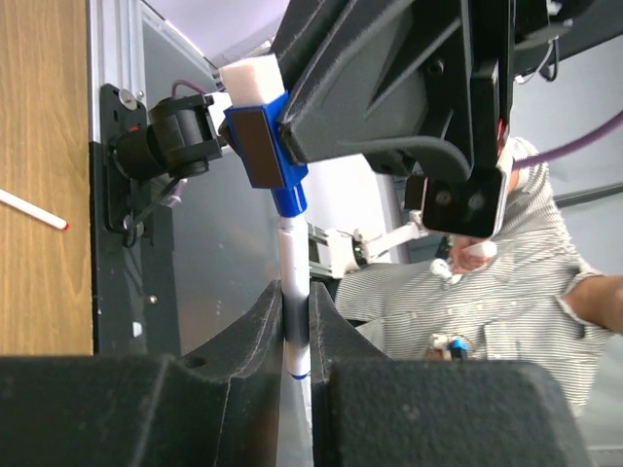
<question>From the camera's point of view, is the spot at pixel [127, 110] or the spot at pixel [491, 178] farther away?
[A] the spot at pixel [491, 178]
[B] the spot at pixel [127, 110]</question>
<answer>B</answer>
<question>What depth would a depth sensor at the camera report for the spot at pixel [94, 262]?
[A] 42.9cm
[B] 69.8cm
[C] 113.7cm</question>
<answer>A</answer>
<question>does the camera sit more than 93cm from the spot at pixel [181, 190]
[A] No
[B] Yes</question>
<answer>A</answer>
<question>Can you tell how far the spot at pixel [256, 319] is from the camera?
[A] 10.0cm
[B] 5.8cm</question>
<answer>A</answer>
